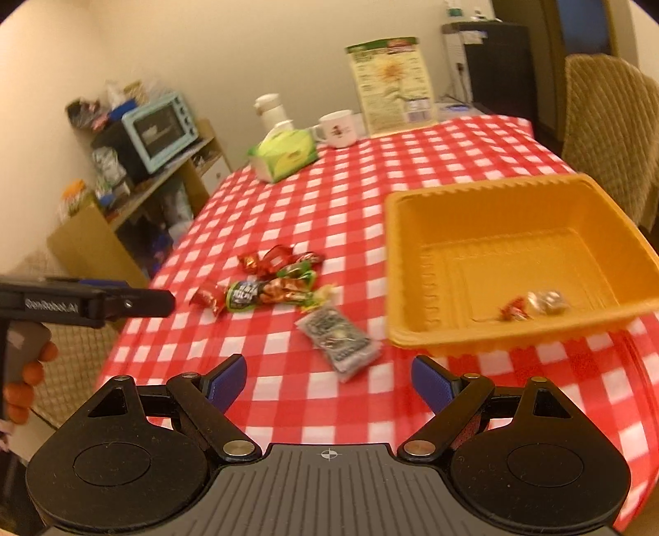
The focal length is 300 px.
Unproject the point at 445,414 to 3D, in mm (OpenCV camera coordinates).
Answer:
(30, 33, 69)

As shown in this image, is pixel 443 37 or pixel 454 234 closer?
pixel 454 234

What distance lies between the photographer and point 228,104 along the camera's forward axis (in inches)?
51.66

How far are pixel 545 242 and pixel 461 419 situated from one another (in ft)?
1.128

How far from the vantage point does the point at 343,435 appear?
9.07 inches

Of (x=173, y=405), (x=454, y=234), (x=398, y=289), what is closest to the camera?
(x=173, y=405)

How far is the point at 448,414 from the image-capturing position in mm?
69

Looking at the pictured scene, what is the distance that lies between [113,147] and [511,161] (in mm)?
1408

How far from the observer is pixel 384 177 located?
20.78 inches

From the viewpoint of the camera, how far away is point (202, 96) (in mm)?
1267

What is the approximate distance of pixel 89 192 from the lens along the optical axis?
0.901m

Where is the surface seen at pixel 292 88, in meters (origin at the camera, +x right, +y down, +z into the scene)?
(-0.169, -0.929, 1.245)

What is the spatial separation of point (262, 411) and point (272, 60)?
1.469 m

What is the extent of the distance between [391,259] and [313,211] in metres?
0.282

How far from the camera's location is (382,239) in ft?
1.305

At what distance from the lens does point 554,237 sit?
305mm

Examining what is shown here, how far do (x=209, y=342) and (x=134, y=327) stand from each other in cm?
19.0

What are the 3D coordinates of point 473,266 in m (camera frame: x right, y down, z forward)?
(0.161, -0.021, 0.318)

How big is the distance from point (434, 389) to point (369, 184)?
1.556ft

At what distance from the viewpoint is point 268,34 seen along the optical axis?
1.048 meters

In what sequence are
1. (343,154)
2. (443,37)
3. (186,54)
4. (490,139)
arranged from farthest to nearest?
(186,54)
(443,37)
(343,154)
(490,139)

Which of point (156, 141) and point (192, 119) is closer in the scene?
point (156, 141)

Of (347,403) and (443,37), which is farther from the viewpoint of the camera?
(443,37)
